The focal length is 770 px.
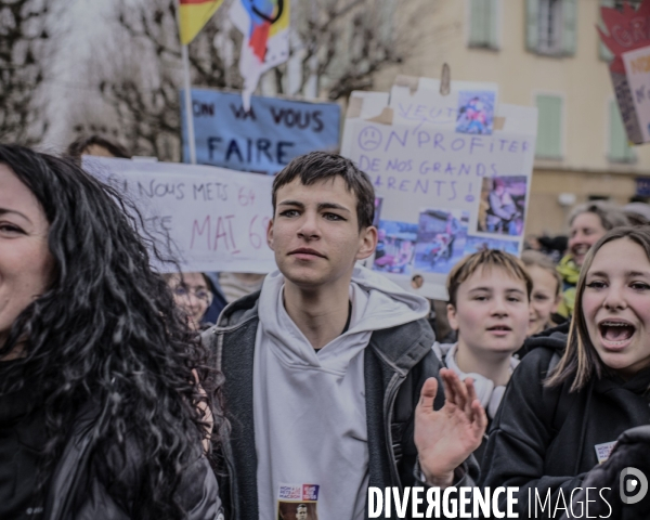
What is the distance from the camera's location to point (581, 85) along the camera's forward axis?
930 inches

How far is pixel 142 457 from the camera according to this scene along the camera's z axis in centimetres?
165

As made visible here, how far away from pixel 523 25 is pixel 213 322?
21064 millimetres

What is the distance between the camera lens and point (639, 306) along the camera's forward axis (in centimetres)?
229

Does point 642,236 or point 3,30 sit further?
point 3,30

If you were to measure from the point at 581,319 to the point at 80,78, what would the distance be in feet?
63.3

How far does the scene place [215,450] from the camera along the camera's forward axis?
2.28 m

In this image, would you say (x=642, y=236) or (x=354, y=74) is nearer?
(x=642, y=236)

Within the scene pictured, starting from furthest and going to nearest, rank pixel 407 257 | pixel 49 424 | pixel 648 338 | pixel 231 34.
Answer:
pixel 231 34 > pixel 407 257 > pixel 648 338 > pixel 49 424

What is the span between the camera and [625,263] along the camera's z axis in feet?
7.68

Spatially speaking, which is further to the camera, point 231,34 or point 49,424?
point 231,34

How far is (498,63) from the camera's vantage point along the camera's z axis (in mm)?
22797

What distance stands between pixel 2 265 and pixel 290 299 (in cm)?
107

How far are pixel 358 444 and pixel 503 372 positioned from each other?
1.21 metres

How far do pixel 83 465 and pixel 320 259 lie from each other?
1.07m

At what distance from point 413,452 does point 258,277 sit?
279 cm

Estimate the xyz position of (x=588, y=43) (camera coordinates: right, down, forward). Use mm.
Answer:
(8020, -6571, 23516)

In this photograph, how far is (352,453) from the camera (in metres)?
2.33

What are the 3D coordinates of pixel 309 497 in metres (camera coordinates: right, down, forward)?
(-0.05, 0.70, 2.29)

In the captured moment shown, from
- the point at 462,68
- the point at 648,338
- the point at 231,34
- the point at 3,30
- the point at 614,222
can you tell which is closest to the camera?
the point at 648,338

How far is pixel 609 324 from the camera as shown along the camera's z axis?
234cm

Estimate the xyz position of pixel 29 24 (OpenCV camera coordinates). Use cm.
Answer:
(-504, -403, 1322)

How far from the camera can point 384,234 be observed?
12.8 ft
